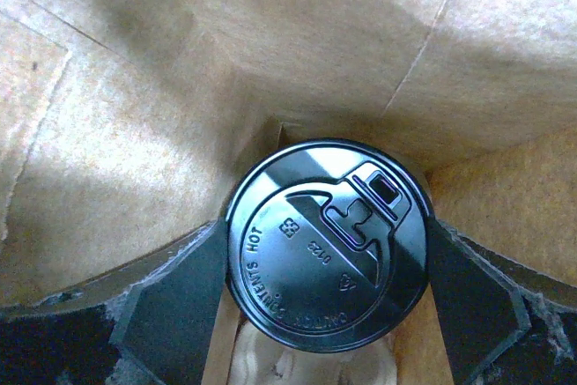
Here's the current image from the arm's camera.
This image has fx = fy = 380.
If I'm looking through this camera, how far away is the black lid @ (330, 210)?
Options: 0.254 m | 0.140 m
0.140 m
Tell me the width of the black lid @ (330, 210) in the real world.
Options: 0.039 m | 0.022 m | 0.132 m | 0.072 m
0.072 m
